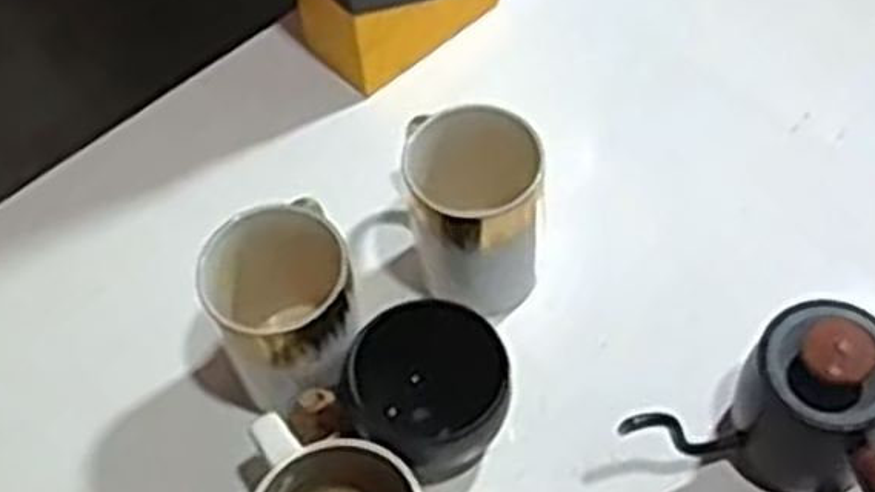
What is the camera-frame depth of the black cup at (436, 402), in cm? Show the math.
Opposite edges: (426, 297), (426, 484)
Real size parallel to the image plane: about 9.5 cm
Size in the image = 484 - 297 = 187 px
Focal length: about 1210 px
Distance = focal length * real size / size in the image = 1210 * 9.5 / 187 = 61.5 cm
